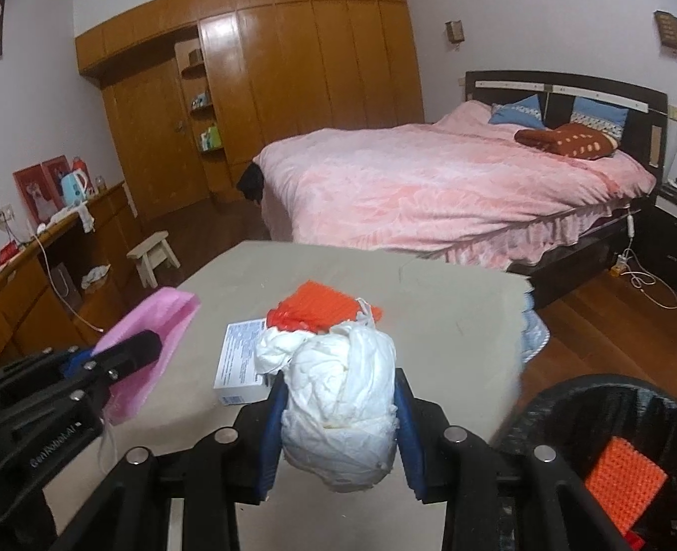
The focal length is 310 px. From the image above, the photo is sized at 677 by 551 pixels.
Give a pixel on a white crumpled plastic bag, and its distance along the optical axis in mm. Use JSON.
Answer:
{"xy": [340, 408], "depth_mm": 80}

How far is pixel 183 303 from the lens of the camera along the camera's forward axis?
15.6 cm

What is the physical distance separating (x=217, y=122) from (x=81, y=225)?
1.88 m

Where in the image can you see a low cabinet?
(15,298)

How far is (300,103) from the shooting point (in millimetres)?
2812

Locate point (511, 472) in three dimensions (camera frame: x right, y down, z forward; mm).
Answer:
(45, 49, 57)

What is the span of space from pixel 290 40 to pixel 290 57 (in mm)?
210

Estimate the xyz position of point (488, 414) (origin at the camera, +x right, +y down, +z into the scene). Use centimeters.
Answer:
(13.8, 12.5, 23.7)

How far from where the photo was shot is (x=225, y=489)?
54 millimetres

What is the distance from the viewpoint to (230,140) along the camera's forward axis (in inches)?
108.69

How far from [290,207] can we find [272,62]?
2.61m

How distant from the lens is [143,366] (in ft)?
0.45

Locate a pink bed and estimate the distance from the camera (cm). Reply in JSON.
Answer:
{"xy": [440, 192], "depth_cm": 74.4}

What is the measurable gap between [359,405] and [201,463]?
0.153 feet

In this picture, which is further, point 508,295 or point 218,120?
point 218,120

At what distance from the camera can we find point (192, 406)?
29.7 cm

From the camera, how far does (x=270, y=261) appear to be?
1.838 feet

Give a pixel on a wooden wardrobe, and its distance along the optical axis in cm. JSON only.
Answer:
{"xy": [265, 82], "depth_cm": 258.2}

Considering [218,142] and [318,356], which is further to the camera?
[218,142]

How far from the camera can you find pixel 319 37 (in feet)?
8.19

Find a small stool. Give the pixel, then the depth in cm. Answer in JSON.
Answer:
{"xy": [155, 257], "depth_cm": 173.4}

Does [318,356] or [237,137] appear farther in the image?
[237,137]

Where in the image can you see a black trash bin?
[640, 483]
